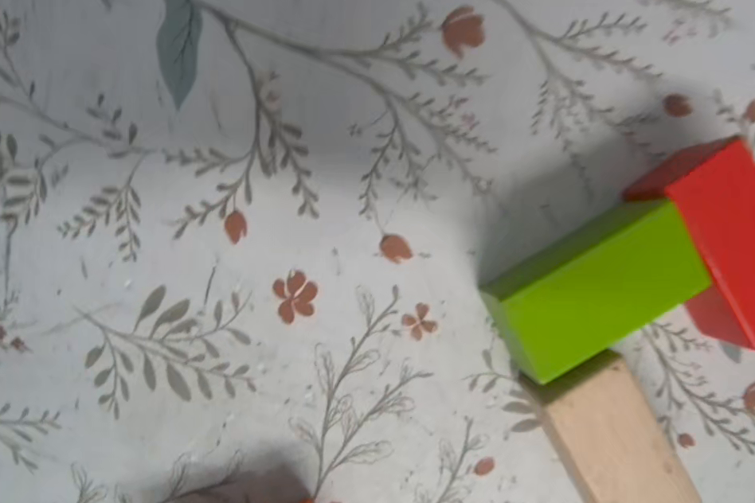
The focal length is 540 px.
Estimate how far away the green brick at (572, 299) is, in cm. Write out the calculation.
Real span ≈ 6.3 cm
Edge pixels: (505, 339), (687, 233)
Span in pixels = sqrt((687 - 505)^2 + (339 - 233)^2) = 211 px
Distance = focal length * real span / span in pixels = 540 * 6.3 / 211 = 16.1 cm
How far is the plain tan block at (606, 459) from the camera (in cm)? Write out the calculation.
Real span ≈ 3.1 cm
Edge pixels: (572, 478), (661, 429)
Span in pixels = sqrt((661 - 572)^2 + (478 - 429)^2) = 102 px
Distance = focal length * real span / span in pixels = 540 * 3.1 / 102 = 16.4 cm
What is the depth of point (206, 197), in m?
0.187
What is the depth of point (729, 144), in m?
0.164
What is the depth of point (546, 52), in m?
0.188
